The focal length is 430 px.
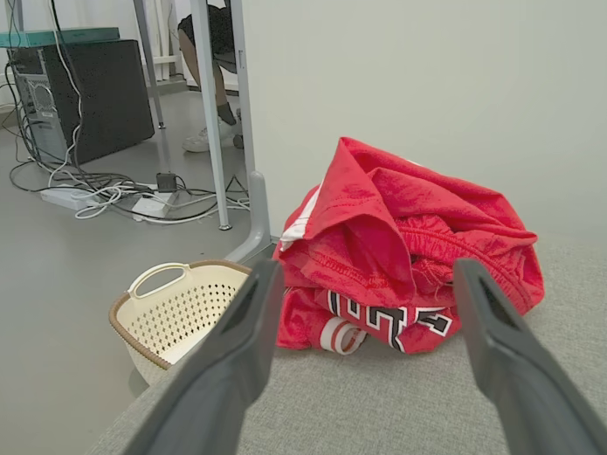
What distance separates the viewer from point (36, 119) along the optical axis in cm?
199.5

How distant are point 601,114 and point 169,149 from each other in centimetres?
202.1

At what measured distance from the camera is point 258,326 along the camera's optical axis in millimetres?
86

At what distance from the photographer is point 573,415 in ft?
0.187

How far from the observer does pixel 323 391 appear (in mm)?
273

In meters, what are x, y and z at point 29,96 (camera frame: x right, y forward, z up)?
(-1.115, 1.960, 0.538)

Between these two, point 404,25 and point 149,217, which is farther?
point 149,217

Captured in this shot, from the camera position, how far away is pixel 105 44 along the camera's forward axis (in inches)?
80.73

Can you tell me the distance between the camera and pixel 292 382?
0.929 ft

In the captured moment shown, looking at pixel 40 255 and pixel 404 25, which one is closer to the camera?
pixel 404 25

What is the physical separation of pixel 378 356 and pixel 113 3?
10.181 ft

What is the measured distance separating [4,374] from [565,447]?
110.2cm

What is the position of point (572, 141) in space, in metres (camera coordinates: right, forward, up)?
(0.466, 0.682, 0.151)

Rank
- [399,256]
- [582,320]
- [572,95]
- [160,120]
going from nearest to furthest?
1. [399,256]
2. [582,320]
3. [572,95]
4. [160,120]

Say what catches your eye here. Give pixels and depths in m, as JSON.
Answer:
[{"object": "garment", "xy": [403, 258], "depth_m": 0.233}]

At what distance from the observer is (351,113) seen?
89.2cm

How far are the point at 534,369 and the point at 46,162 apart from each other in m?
2.337

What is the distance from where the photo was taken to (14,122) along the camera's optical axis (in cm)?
283.3
